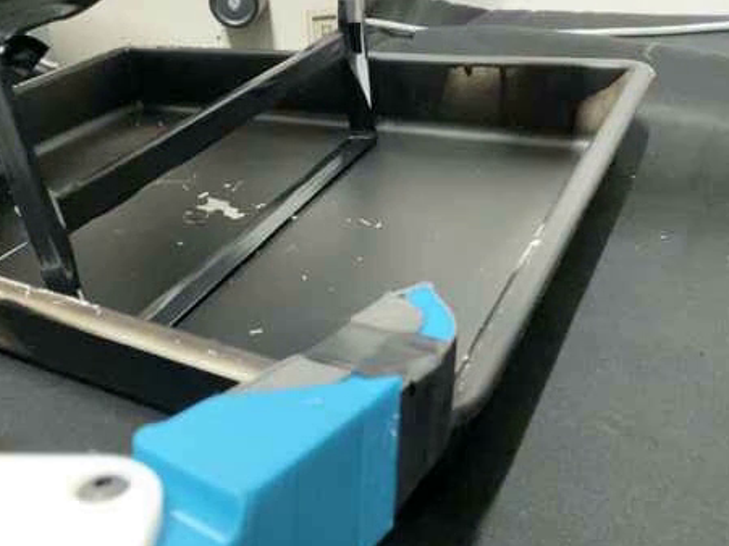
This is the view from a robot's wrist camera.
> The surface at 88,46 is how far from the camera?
around 58.3 cm
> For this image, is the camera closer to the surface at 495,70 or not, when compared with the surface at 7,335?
no
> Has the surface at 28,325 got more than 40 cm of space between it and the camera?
no
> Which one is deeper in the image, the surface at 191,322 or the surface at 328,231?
the surface at 328,231
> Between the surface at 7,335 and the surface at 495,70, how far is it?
around 27.9 cm
